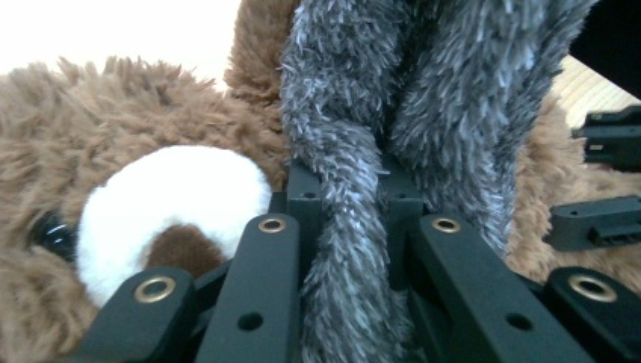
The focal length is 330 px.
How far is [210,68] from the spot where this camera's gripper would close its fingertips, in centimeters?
19.3

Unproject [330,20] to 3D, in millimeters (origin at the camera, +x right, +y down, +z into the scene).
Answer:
(3, -43, 88)

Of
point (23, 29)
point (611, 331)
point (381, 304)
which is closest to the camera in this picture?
point (611, 331)

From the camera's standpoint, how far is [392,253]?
0.083 m

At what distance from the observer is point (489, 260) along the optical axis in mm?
63

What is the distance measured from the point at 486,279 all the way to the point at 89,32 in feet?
1.046

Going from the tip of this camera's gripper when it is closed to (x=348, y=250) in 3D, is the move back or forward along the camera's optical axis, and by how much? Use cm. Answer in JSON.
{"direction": "back", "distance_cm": 3.1}

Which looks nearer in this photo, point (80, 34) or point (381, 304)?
point (381, 304)

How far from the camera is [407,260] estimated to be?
0.081 m

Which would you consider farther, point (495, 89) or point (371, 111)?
point (371, 111)

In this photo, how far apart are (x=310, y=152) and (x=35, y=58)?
0.847 ft

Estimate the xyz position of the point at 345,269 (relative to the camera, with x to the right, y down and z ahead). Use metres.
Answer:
(0.006, 0.020, 0.075)

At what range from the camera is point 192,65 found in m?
0.255

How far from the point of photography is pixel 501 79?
74mm

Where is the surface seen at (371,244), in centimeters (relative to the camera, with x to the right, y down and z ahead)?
(1.2, 1.5, 7.7)

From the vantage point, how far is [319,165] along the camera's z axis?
0.294 ft

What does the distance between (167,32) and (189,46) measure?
25 mm

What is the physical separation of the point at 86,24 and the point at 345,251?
0.990 feet

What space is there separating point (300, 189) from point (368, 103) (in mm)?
33

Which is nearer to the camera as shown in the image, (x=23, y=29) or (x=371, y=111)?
(x=371, y=111)

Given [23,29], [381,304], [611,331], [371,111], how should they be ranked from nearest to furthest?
[611,331] < [381,304] < [371,111] < [23,29]

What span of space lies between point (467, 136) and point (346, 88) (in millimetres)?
35

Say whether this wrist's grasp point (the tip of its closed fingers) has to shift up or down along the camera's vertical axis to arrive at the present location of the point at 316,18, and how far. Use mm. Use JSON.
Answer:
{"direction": "up", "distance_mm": 39}

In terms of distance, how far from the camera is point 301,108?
0.303ft

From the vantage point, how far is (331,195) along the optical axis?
0.273ft

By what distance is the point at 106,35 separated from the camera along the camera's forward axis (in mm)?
258

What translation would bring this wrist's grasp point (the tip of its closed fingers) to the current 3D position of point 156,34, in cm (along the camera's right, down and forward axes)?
(-14.0, -11.7, 16.0)
